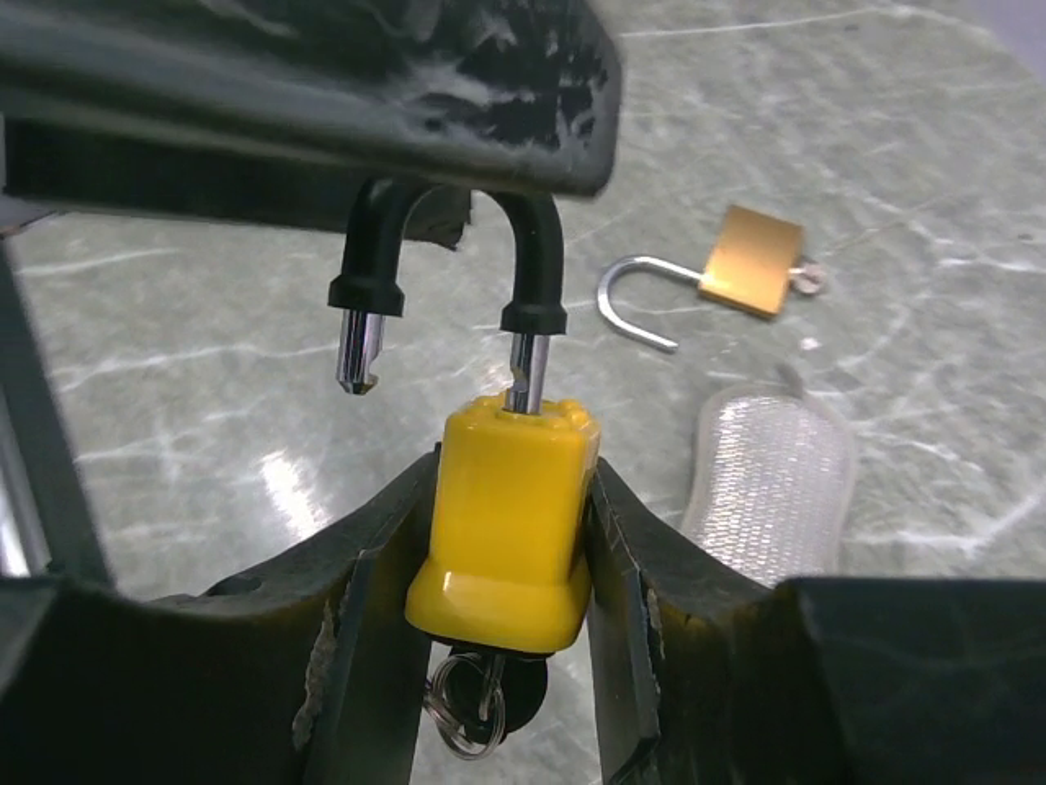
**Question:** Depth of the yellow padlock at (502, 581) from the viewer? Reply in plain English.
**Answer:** The yellow padlock at (502, 581) is at a depth of 97 mm.

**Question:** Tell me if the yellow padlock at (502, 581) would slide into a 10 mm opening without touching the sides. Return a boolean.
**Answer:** false

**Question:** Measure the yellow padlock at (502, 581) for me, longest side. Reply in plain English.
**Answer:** The longest measurement of the yellow padlock at (502, 581) is around 35 mm.

